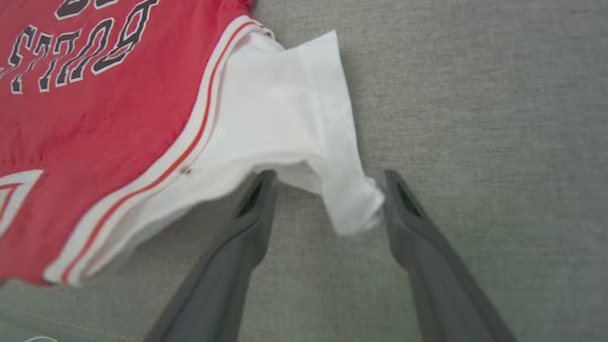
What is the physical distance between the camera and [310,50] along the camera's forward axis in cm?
13.8

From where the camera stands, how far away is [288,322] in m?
0.14

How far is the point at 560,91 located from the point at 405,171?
7.5cm

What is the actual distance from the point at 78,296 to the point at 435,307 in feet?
0.66

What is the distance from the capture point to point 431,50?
0.14m

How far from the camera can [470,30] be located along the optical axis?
131 mm

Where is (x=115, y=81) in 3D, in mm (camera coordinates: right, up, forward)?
(-121, 58, 191)

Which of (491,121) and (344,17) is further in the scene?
(344,17)

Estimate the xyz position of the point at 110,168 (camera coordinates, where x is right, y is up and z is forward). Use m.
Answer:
(-0.113, 0.002, 0.175)

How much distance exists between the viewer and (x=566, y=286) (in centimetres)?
10.1

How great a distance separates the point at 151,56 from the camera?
0.625ft

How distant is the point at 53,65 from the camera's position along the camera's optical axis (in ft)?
0.74

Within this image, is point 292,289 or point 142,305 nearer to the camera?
point 292,289

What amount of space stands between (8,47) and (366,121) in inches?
13.34

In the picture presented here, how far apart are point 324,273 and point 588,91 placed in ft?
0.46

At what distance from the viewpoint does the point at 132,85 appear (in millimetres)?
187

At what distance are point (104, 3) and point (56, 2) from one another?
0.07 meters

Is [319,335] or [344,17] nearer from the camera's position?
[319,335]

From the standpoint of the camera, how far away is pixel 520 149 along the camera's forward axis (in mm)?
115

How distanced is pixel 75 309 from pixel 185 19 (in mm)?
189

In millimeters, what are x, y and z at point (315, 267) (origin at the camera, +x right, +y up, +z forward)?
(5, -44, 135)
